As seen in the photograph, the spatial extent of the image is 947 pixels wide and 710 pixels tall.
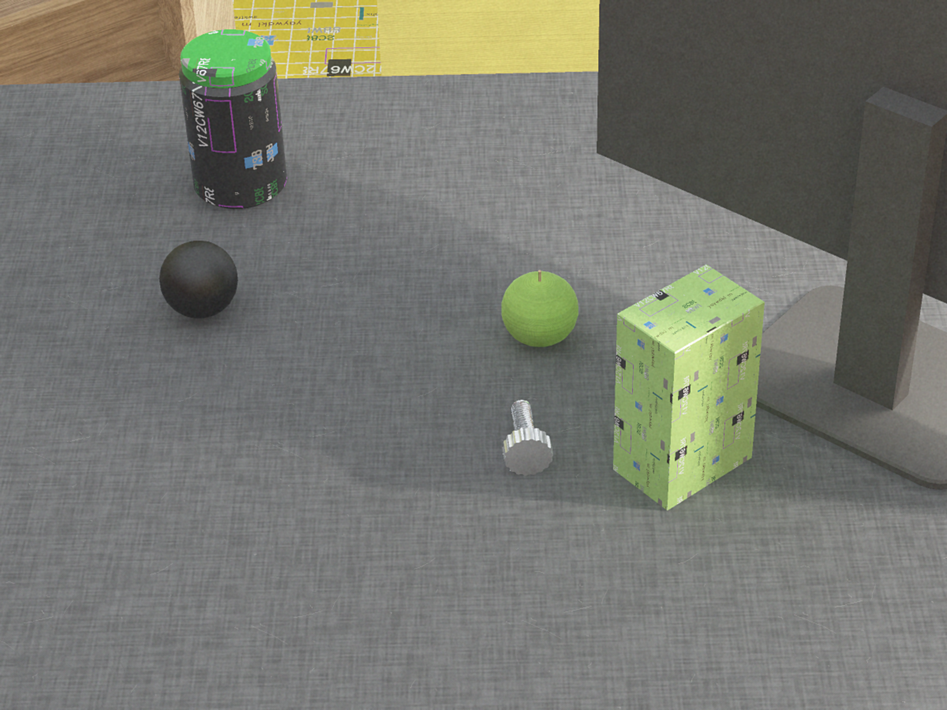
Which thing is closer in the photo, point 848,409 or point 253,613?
point 253,613

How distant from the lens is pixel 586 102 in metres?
2.04

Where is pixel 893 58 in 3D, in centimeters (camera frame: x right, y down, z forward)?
(30.6, -21.6, 151.8)

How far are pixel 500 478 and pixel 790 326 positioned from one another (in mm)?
298

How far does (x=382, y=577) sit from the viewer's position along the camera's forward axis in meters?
1.55

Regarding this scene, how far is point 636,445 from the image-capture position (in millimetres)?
1591

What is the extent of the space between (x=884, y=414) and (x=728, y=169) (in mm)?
233

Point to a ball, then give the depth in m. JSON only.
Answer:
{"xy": [198, 279], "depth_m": 1.748}

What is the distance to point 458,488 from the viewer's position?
5.321ft

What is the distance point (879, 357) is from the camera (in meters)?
1.65

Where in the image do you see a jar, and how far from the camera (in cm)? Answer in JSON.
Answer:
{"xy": [233, 118], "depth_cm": 184.7}

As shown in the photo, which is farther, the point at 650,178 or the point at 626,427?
the point at 650,178

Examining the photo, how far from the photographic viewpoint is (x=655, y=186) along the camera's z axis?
6.329 ft

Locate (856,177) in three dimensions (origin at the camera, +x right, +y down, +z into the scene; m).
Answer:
(0.294, -0.136, 1.600)

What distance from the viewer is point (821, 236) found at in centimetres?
165.5

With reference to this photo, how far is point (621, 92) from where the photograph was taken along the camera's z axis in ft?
5.64

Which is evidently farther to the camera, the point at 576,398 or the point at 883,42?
the point at 576,398

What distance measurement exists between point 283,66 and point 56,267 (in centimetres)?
179.8

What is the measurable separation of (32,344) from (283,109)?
0.41 m
